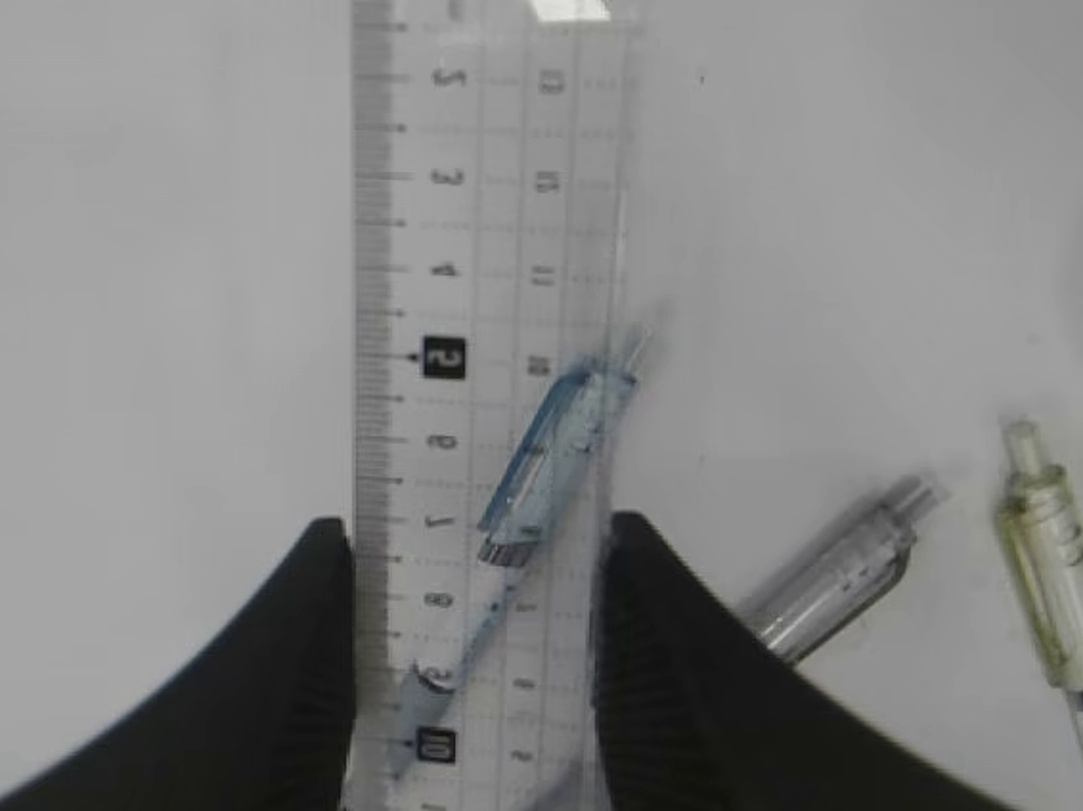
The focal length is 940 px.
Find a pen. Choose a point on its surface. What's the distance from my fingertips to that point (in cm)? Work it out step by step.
Where the fingertips would meet: pixel (470, 544), depth ≈ 12.1 cm
Pen: pixel (584, 402), depth ≈ 11.4 cm
Ahead = object depth − fingertip depth = 11.4 − 12.1 = -0.7 cm
Right of the fingertips ≈ 1.4 cm
Down from the fingertips ≈ -1.9 cm
Distance = √(ahead² + right² + down²) = √((-0.7)² + 1.4² + (-1.9)²) = 2.5 cm
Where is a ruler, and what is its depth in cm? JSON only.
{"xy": [490, 27], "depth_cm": 10.2}
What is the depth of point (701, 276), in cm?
21.3
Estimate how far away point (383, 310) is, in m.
0.106
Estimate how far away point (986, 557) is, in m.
0.214
